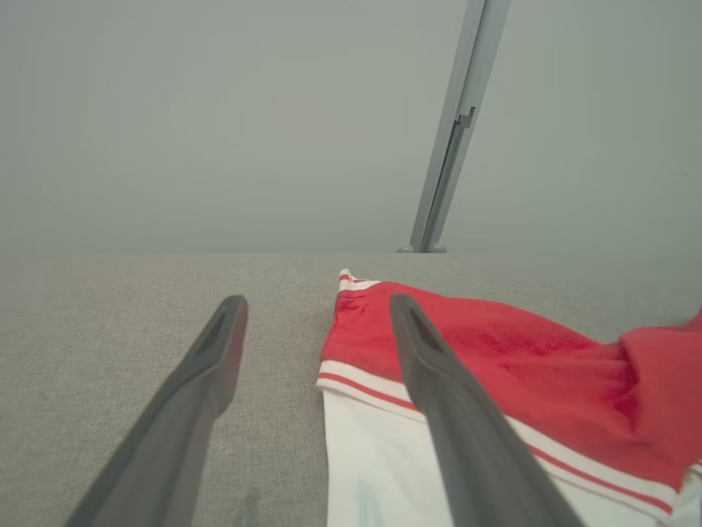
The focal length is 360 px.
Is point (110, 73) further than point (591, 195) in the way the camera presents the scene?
No

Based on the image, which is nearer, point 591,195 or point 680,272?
point 680,272

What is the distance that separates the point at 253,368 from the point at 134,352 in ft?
0.251

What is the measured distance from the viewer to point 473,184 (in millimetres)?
726

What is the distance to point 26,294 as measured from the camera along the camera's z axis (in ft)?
0.839

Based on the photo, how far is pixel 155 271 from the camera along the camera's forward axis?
30.8 cm

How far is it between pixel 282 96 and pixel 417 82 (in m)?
0.220

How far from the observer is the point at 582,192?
796 millimetres

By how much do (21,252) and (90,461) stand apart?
1.885 feet

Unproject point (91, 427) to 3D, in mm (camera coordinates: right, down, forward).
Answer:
(-130, 82, 163)

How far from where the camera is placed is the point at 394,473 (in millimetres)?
156

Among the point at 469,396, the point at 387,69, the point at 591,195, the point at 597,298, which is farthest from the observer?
the point at 591,195

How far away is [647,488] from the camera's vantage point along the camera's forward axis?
0.485 ft

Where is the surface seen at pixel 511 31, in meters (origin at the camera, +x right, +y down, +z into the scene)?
(0.259, -0.376, 0.603)

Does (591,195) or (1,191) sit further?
(591,195)

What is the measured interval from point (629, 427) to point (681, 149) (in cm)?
92.2

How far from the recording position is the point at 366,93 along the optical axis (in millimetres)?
582

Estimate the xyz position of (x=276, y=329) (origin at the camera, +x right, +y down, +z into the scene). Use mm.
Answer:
(-53, 47, 250)

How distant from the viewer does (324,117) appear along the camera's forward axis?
57.9 centimetres

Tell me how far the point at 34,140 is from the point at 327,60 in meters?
0.439

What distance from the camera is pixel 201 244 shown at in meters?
0.615

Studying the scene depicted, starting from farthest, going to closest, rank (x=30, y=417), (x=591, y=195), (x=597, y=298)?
(x=591, y=195), (x=597, y=298), (x=30, y=417)

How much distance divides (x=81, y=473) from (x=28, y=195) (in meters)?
0.549
